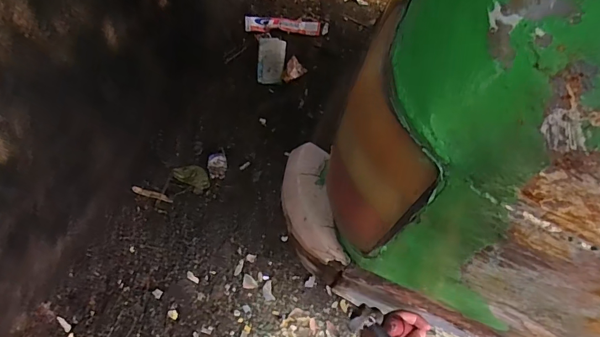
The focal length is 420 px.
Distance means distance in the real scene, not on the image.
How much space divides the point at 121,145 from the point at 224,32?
0.601 m

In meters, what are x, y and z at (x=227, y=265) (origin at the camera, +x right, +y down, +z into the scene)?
(-0.223, 0.300, 1.307)

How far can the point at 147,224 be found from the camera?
135.7 centimetres

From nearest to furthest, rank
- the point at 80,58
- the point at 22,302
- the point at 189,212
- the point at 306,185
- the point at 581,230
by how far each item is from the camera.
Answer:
the point at 581,230 < the point at 306,185 < the point at 80,58 < the point at 22,302 < the point at 189,212

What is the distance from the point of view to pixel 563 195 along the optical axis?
23.3cm

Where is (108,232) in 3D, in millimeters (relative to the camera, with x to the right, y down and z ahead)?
(-600, 200, 1323)

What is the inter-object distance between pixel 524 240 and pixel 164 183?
4.264ft

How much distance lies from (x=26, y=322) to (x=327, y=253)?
103.8 centimetres

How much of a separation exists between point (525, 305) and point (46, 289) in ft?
4.083

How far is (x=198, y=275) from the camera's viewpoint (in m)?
1.290

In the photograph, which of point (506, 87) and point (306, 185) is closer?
point (506, 87)

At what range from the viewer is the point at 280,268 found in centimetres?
132.6

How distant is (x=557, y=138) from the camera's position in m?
0.209

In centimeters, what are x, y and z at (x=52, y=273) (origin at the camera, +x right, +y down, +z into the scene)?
(-69.8, 29.5, 119.0)

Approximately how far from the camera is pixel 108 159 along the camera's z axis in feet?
4.127

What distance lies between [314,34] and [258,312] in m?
1.073

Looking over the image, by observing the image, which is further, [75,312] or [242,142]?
[242,142]

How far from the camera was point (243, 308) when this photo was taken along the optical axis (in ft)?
4.117

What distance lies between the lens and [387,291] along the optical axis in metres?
0.565

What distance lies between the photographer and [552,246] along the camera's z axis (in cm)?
27.7

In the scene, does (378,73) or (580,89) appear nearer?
(580,89)

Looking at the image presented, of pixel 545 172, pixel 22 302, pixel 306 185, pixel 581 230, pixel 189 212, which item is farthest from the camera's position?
pixel 189 212
